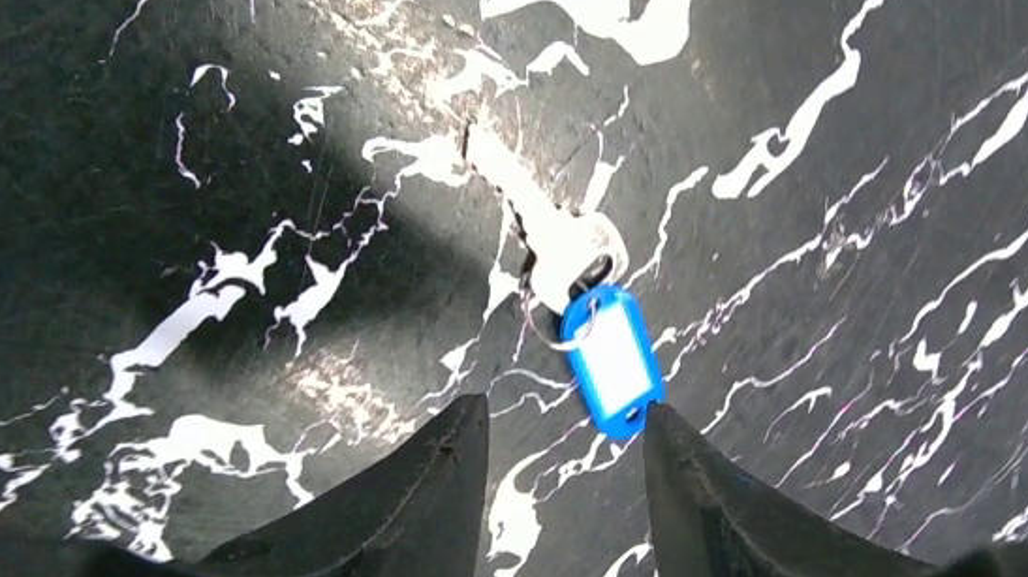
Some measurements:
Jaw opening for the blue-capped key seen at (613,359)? Approximately 22 mm
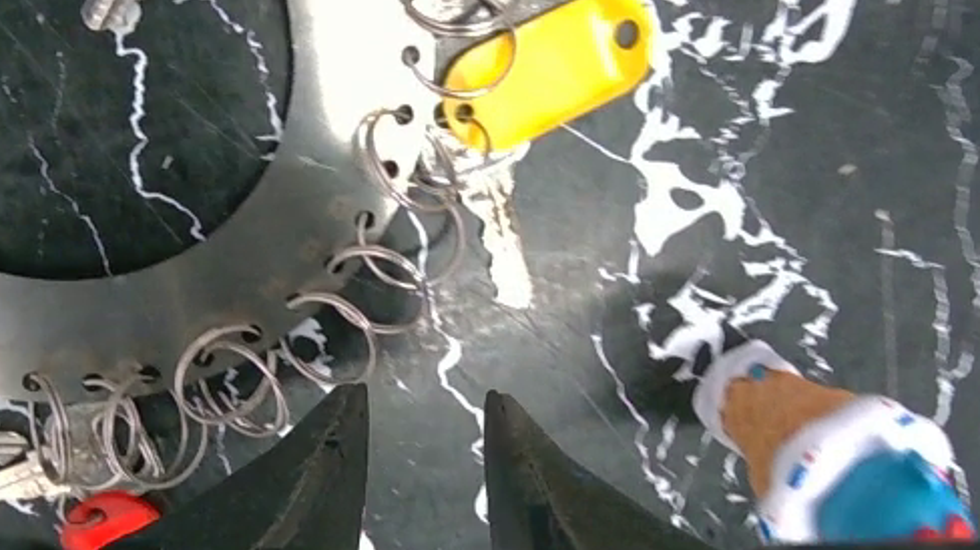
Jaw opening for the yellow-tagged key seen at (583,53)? Approximately 22 mm
